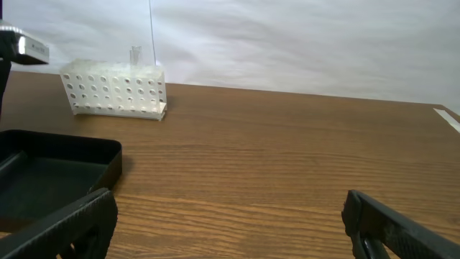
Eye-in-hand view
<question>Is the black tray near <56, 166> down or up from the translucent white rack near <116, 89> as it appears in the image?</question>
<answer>Down.</answer>
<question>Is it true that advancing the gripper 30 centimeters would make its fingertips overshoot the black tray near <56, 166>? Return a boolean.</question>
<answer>True</answer>
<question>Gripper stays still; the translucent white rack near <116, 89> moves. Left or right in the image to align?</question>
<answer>Right.</answer>
